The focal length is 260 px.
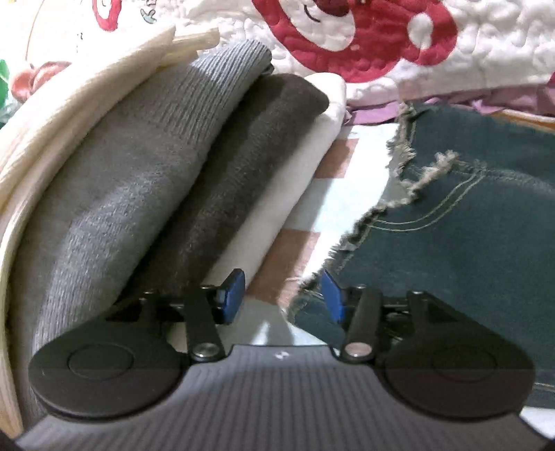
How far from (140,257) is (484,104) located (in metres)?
0.337

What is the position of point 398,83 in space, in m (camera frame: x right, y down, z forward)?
(0.130, -0.153, 0.245)

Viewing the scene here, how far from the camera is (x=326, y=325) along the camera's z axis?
0.166 metres

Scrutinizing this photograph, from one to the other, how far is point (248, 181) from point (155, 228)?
73 mm

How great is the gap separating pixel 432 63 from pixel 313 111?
14.3cm

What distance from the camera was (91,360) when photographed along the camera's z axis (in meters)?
0.047

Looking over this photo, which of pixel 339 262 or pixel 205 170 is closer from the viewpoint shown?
pixel 205 170

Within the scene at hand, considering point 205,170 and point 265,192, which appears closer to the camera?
point 205,170

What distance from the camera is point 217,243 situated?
0.165 metres

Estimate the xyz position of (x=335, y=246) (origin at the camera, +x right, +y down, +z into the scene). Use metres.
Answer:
(0.042, 0.021, 0.205)

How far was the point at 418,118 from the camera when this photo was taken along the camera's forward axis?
9.09 inches

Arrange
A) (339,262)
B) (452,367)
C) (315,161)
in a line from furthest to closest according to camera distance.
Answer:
1. (315,161)
2. (339,262)
3. (452,367)

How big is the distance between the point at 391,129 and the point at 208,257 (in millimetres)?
239

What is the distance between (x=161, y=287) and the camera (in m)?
0.135

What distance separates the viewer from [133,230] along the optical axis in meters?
0.115

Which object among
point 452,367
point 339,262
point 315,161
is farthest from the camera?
point 315,161

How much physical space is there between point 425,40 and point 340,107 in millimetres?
129

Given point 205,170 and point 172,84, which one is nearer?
point 172,84

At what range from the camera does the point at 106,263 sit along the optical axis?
4.08 inches

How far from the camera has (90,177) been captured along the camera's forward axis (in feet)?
0.326

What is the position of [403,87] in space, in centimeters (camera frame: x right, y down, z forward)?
(13.6, -14.9, 24.6)

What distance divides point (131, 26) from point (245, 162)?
445 millimetres

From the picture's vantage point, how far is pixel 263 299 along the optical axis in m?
0.211
